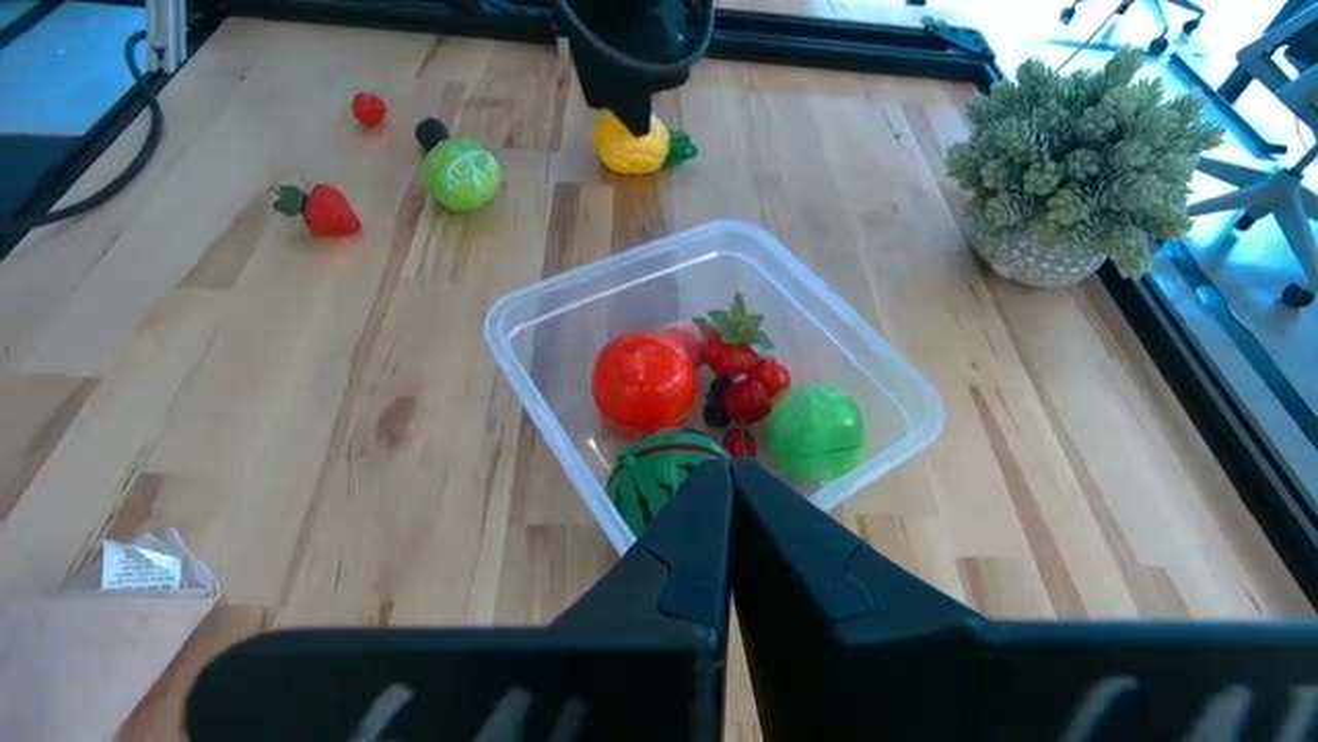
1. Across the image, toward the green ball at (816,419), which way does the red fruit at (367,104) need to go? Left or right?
right
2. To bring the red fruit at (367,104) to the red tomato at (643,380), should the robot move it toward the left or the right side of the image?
right
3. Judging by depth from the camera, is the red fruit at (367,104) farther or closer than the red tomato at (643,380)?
farther
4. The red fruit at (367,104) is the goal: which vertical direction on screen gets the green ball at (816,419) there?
up
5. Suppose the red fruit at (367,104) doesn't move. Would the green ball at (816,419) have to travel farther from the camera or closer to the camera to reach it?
farther
